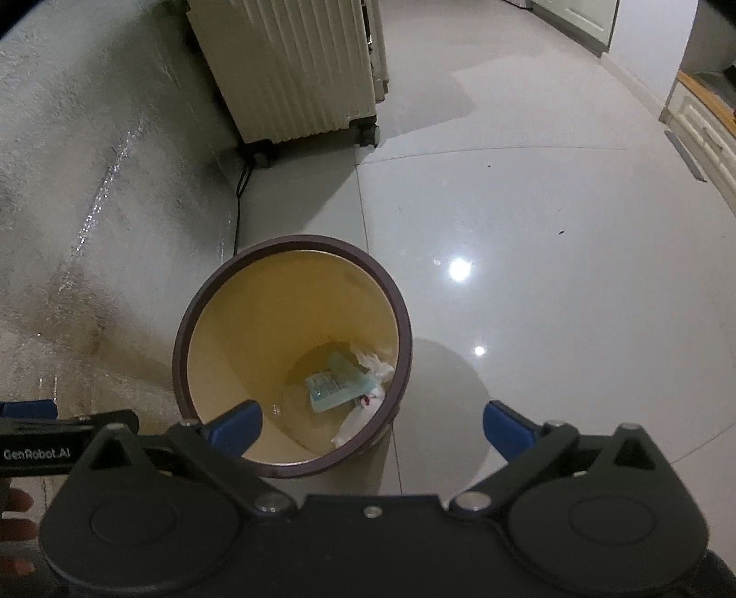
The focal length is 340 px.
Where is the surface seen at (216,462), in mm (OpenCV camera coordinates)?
(-37, 33, 68)

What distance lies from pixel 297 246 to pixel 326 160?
0.527 m

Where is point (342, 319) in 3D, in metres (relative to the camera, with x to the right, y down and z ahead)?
(-0.048, -0.001, 0.492)

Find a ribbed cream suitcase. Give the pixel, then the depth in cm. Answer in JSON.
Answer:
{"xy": [295, 69], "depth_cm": 57.5}

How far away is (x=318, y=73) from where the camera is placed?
596 millimetres

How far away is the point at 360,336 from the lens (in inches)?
20.40

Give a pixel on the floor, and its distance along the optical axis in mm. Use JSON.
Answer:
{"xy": [529, 221], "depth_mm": 646}

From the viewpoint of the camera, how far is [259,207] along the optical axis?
74.4 cm

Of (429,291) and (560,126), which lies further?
(560,126)

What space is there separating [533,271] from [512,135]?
437 millimetres

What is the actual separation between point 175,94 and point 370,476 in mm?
737

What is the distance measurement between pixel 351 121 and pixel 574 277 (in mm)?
614

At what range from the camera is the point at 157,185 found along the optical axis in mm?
408

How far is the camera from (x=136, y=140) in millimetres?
347

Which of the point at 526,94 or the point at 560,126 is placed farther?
the point at 526,94

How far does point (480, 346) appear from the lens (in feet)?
1.825

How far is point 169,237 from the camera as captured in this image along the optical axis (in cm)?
43.9

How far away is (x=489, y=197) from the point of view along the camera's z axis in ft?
2.241
